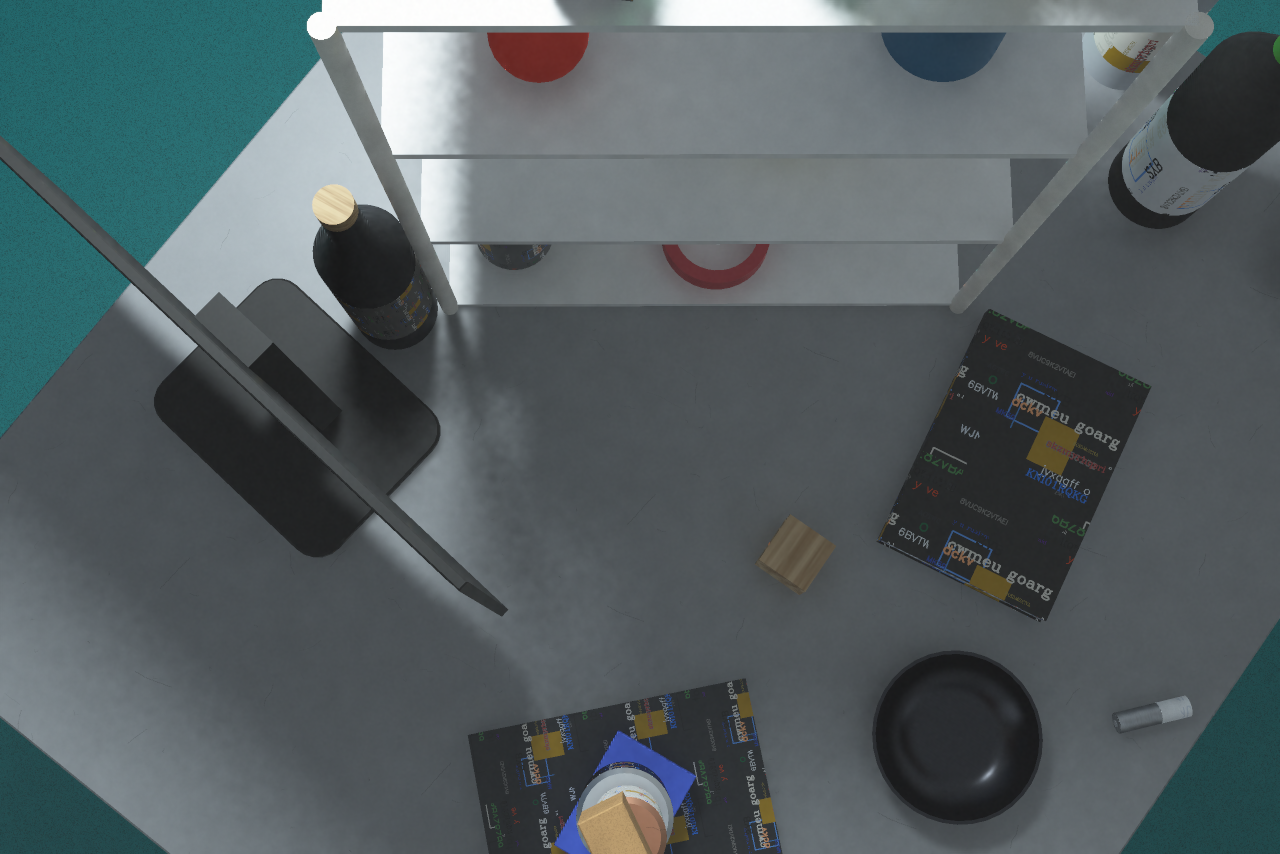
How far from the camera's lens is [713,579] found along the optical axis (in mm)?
1340

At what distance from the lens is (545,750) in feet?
4.266

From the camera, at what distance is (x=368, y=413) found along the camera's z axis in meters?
1.352

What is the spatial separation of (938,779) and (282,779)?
0.565 metres

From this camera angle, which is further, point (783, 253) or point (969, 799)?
point (783, 253)

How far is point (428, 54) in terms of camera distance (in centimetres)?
100.0

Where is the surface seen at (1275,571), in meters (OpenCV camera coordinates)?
(0.564, 0.128, 1.345)

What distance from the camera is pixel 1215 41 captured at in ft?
7.452

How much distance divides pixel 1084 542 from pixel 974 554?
10.6 centimetres

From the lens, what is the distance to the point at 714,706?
1.308m

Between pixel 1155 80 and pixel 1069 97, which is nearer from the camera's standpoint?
pixel 1155 80

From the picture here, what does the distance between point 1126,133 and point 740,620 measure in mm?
581

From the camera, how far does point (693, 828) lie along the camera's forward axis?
1290 mm

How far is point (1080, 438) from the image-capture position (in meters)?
1.344

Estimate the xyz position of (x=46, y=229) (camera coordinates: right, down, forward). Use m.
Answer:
(-0.863, -0.287, 2.205)

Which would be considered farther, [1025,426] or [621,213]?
[1025,426]

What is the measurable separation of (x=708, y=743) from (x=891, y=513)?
0.843 ft

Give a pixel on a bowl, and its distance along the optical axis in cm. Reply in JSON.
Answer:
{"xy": [957, 737], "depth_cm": 131.4}

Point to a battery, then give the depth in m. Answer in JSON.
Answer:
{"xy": [1152, 714], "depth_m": 1.305}
